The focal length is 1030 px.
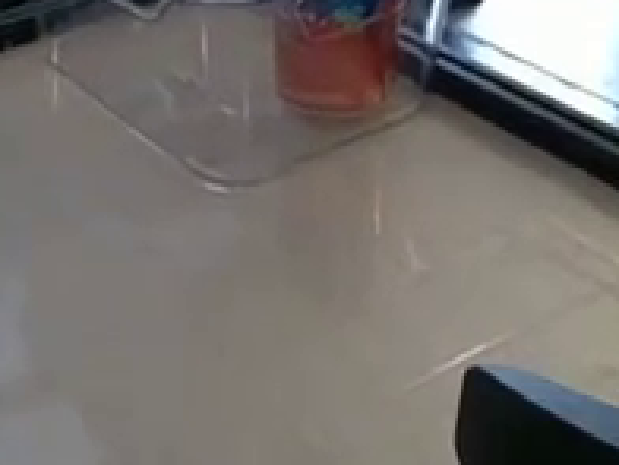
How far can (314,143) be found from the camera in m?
0.576

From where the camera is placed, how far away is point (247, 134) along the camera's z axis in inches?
23.08

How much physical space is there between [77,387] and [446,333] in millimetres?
154

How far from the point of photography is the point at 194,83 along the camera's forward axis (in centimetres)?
63.7

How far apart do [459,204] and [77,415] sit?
225 mm

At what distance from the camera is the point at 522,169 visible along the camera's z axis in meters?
0.558

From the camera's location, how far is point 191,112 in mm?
609

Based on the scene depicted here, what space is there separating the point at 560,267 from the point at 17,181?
27.4 centimetres

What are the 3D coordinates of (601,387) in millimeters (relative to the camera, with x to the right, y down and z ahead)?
(106, 59, 426)

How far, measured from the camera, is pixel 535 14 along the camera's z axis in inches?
113.15

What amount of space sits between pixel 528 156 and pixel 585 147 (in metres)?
0.029

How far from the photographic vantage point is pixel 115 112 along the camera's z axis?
61.2cm

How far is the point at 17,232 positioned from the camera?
0.507m

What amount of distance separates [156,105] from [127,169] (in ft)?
0.227

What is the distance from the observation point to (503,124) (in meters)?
0.592

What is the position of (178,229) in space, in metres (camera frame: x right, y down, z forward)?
(-0.066, -0.002, 0.512)

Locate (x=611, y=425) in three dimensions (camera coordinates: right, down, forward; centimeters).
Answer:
(2.5, 1.7, 9.7)

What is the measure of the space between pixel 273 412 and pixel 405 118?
24.4cm
